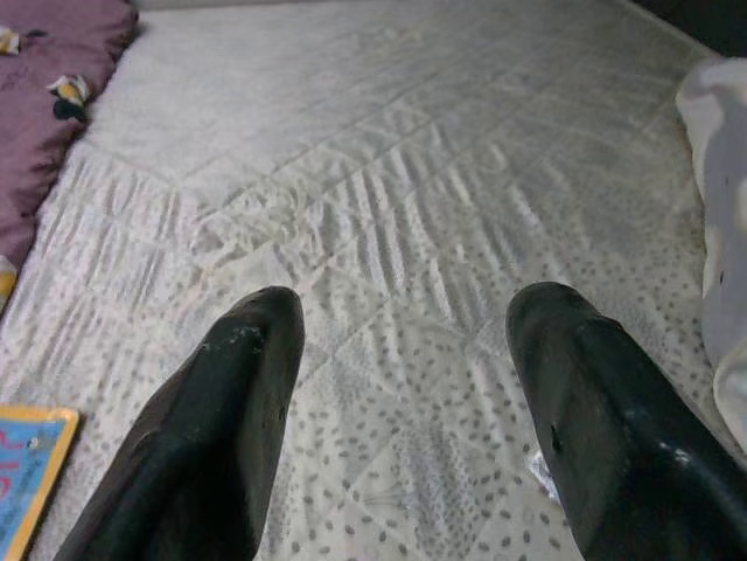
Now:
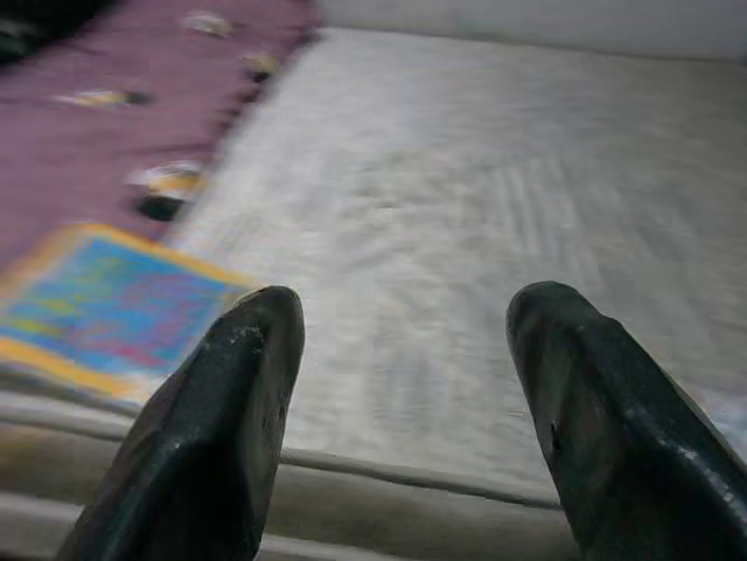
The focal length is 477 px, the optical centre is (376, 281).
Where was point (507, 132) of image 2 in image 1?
[362, 125]
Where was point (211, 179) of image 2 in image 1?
[29, 269]
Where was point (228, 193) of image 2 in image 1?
[51, 285]
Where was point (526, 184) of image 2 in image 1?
[385, 192]
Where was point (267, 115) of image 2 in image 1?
[91, 157]
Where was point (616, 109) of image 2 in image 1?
[474, 68]
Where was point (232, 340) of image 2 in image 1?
on the gripper
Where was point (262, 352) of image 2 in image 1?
on the gripper
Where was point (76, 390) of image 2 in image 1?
out of view
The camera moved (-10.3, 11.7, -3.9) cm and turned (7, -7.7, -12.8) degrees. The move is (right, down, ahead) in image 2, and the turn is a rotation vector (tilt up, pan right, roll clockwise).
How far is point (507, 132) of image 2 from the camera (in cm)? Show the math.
Same point in image 1: (362, 125)
Lens distortion: small
Corrected for the turn = (362, 125) rotated by (-7, 7.7, 12.8) degrees = (453, 194)
Parallax in y = 194 - 132 = 62 px
Pixels from centre = 194 - 281 = -87 px
Depth = (focal length × move down - pixels from centre × move ahead) / parallax = (477 × 11.7 - (-87) × (-3.9)) / 62 = (5580.9 - 339.3) / 62 = 5241.6 / 62 = 84.5 cm
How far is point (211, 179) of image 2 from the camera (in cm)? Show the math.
Same point in image 1: (29, 269)
Lens distortion: small
Corrected for the turn = (29, 269) rotated by (-7, 7.7, 12.8) degrees = (124, 262)
Parallax in x = 124 - 211 = -87 px
Pixels from centre = 124 - 376 = -252 px
Depth = (focal length × move right - pixels from centre × move ahead) / parallax = (477 × (-10.3) - (-252) × (-3.9)) / (-87) = (-4913.1 - 982.8) / (-87) = -5895.9 / (-87) = 67.8 cm
